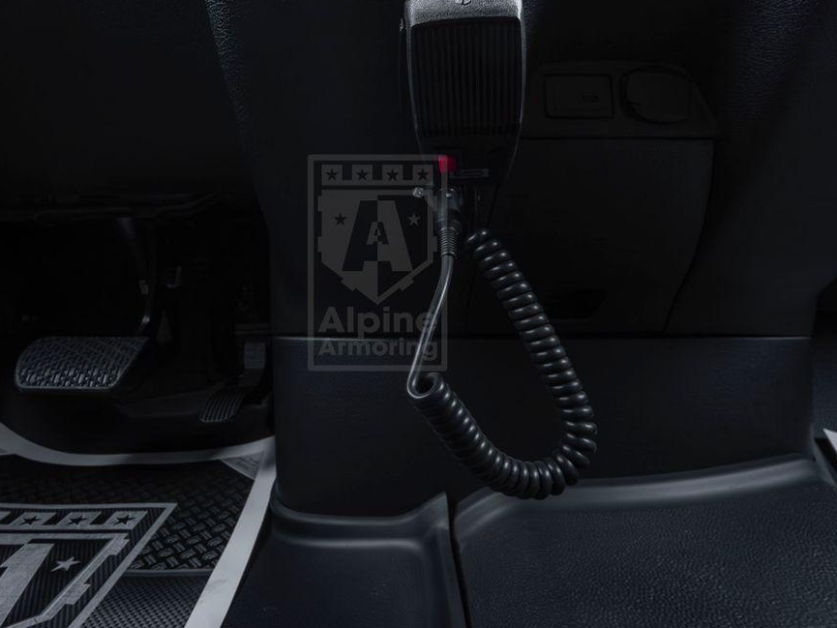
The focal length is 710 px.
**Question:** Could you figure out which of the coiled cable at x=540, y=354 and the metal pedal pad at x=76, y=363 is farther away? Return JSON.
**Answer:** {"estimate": "metal pedal pad"}

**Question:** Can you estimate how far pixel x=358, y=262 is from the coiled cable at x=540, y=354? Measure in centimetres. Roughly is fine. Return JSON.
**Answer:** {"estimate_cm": 14}

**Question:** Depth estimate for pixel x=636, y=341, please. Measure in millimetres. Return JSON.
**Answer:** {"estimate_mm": 508}

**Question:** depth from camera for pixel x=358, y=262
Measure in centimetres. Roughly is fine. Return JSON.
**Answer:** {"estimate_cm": 48}

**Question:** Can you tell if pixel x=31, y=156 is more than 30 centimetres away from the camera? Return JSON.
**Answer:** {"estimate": true}

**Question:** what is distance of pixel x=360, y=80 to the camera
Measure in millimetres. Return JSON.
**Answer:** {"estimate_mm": 412}

